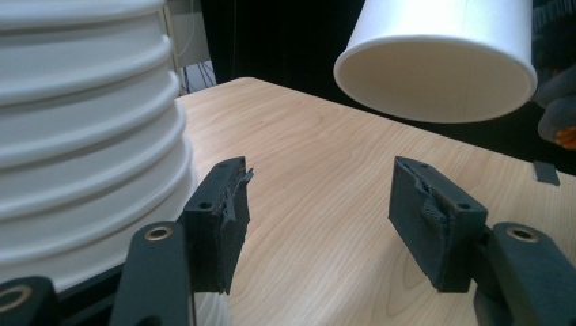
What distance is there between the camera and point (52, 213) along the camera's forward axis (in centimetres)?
7.6

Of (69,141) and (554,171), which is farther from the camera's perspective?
(554,171)

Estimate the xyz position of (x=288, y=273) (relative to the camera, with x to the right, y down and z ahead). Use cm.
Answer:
(0.0, 8.7, 23.2)

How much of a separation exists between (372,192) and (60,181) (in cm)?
28.6

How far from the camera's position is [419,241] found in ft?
0.276

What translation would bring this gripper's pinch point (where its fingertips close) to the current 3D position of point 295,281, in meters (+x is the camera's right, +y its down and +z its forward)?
(-0.004, 0.084, 0.113)

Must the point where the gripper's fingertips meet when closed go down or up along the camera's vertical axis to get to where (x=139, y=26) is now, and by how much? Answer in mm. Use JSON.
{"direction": "up", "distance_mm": 45}

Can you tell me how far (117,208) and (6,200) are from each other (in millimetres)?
24

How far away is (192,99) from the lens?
52.3 cm

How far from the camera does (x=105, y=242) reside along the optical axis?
8.7 cm

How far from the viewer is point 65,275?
0.085m

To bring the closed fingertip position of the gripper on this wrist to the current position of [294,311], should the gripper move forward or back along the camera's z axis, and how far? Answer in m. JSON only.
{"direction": "forward", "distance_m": 0.094}

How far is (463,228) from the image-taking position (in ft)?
0.230

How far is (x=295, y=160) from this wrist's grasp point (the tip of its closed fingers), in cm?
25.3

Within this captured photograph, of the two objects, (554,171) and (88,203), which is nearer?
(88,203)

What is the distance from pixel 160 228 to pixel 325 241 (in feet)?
0.685

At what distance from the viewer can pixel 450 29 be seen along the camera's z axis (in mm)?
110

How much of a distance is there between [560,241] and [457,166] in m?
0.122

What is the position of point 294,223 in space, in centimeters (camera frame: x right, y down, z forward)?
(0.5, 5.7, 27.7)

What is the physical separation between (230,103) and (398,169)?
0.447 m

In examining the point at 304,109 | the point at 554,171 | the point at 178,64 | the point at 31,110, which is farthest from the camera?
the point at 178,64

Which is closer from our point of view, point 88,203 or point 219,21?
point 88,203

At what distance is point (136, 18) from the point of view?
0.079 metres

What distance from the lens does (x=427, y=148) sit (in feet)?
1.296

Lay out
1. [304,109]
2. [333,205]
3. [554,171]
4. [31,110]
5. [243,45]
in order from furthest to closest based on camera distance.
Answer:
1. [243,45]
2. [304,109]
3. [554,171]
4. [333,205]
5. [31,110]

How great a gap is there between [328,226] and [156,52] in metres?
0.224

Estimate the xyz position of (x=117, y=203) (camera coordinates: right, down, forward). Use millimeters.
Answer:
(-50, 12, 86)
